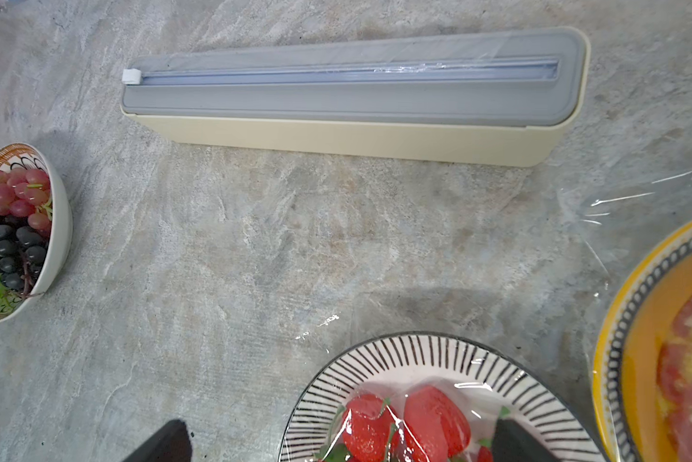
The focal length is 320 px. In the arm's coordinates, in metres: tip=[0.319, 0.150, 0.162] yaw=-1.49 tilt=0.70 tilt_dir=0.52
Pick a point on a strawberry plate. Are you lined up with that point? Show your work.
Strawberry plate: pixel (384, 360)
Where the gripper would land if lowered vertically: (415, 366)
Error right in the image ≈ -0.020 m
Error up in the image ≈ 0.004 m
Image right, in the arm's axes = (cos(yaw), sin(yaw)) = (cos(-1.49), sin(-1.49)) = (0.081, -0.997)
Image up, in the arm's axes = (-sin(yaw), cos(yaw)) = (0.997, 0.081)
Move = error right × image right + error up × image up = -0.020 × (0.081, -0.997) + 0.004 × (0.997, 0.081) = (0.002, 0.020) m
New position = tip + move = (0.319, 0.150) + (0.002, 0.020) = (0.321, 0.170) m
Length of the move = √(0.002² + 0.020²) = 0.02010 m
Lined up (within 0.02 m)? 0.02010 ≥ 0.02, so no
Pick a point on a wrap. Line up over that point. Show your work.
Wrap: pixel (408, 443)
Where the gripper would land if lowered vertically: (415, 366)
Error right in the image ≈ -0.002 m
Error up in the image ≈ -0.041 m
Image right, in the arm's axes = (cos(yaw), sin(yaw)) = (cos(-1.49), sin(-1.49)) = (0.081, -0.997)
Image up, in the arm's axes = (-sin(yaw), cos(yaw)) = (0.997, 0.081)
Move = error right × image right + error up × image up = -0.002 × (0.081, -0.997) + (-0.041) × (0.997, 0.081) = (-0.041, -0.001) m
New position = tip + move = (0.319, 0.150) + (-0.041, -0.001) = (0.278, 0.149) m
Length of the move = √((-0.041)² + (-0.001)²) = 0.041 m
Lined up to begin with (within 0.02 m)? 0.041 ≥ 0.02, so no
